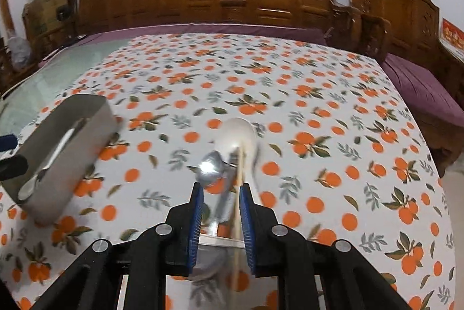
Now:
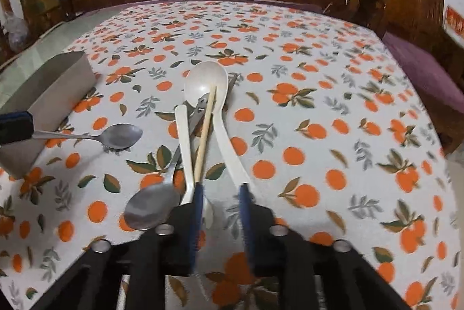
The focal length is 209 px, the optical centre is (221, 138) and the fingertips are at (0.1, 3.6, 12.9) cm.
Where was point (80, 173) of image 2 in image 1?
[120, 227]
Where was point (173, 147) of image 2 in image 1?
[211, 203]
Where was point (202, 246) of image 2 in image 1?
[242, 289]
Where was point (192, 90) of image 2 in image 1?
[224, 145]
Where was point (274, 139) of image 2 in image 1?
[298, 191]
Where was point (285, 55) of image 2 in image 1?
[299, 100]
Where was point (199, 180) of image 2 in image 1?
[239, 232]
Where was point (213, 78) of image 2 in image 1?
[241, 134]
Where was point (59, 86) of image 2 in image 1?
[86, 135]
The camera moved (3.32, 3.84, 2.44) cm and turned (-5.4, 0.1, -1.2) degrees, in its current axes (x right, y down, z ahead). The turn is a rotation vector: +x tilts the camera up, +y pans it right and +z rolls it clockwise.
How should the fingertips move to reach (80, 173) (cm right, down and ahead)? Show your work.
Match in image 1: (120, 227)
Lens distortion: too large to triangulate
Estimated depth ≈ 17.7 cm
Right of the camera ≈ -14.4 cm
Down from the camera ≈ 3.6 cm
From the fingertips = (right, down, depth) - fingertips = (-14.4, 3.6, 17.7) - (0.1, 3.6, 12.9) = (-14.5, 0.0, 4.8) cm
Between the fingers? no
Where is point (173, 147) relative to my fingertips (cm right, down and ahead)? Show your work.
Match in image 1: (211, 203)
Lens distortion: small
With the camera's turn undone = (211, 203) rotated by (5.4, -0.1, 1.2) degrees = (210, 182)
Shift in x = 210 - 173 = 37 px
Pixels from centre = 210 - 221 = -11 px
Depth = (focal length * move right - pixels from centre * move ahead) / shift = (209 * 3.32 - (-11) * 2.44) / 37 = (693.88 - (-26.84)) / 37 = 720.72 / 37 = 19.5 cm
Right of the camera = (x - centre x) * depth / focal length = (173 - 221) * 19.5 / 209 = -4.5 cm
Down from the camera = (y - centre y) * depth / focal length = (147 - 138) * 19.5 / 209 = 0.8 cm
From the fingertips = (right, down, depth) - fingertips = (-4.5, 0.8, 19.5) - (0.1, 3.6, 12.9) = (-4.6, -2.8, 6.6) cm
Between the fingers? no
